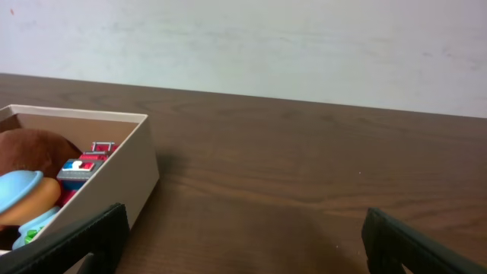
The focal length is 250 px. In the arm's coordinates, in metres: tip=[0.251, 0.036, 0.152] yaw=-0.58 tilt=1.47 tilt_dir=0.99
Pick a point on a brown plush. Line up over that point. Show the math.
Brown plush: pixel (36, 149)
Going straight down, the gripper lands: below the image
Offset right in the image ≈ -0.224 m
Offset up in the image ≈ 0.156 m
Image right, in the arm's axes = (cos(yaw), sin(yaw)) = (cos(-0.58), sin(-0.58)) = (0.836, -0.548)
Image up, in the arm's axes = (-sin(yaw), cos(yaw)) = (0.548, 0.836)
Move = offset right × image right + offset up × image up = -0.224 × (0.836, -0.548) + 0.156 × (0.548, 0.836) = (-0.102, 0.253) m
Target = tip + move = (0.251, 0.036) + (-0.102, 0.253) = (0.149, 0.289) m
Distance to move = √((-0.102)² + 0.253²) = 0.273 m
Lined up already (within 0.02 m)? 0.273 ≥ 0.02, so no
